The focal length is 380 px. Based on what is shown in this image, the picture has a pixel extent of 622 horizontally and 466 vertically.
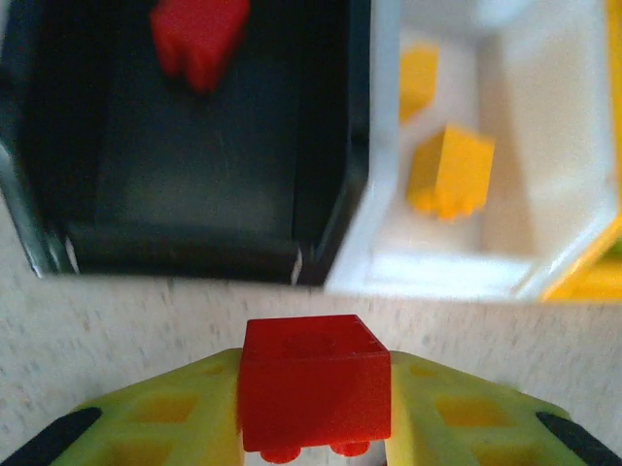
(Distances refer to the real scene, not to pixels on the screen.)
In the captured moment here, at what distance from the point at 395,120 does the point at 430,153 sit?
7.7 centimetres

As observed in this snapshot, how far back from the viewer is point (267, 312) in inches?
7.85

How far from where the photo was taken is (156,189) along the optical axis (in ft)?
0.623

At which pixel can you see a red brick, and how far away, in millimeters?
(313, 383), 78 millimeters

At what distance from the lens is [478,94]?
251 mm

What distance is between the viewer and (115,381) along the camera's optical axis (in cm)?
17.7

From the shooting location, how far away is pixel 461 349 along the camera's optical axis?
0.741 feet

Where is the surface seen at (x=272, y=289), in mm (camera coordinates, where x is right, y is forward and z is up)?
(-20, 201, -30)

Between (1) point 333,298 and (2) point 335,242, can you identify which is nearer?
(2) point 335,242

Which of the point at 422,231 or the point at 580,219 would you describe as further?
the point at 422,231

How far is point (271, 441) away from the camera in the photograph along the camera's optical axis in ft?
0.251

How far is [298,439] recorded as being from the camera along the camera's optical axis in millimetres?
77

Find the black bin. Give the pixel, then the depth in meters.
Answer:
[186, 248], 0.153 meters

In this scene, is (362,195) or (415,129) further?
(415,129)

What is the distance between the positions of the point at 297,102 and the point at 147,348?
15.2 cm

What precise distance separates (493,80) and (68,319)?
0.905 ft

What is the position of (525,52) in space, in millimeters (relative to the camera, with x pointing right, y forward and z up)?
(123, 215, 103)

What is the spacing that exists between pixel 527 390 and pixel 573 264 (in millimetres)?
96

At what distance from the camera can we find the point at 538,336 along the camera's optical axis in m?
0.242
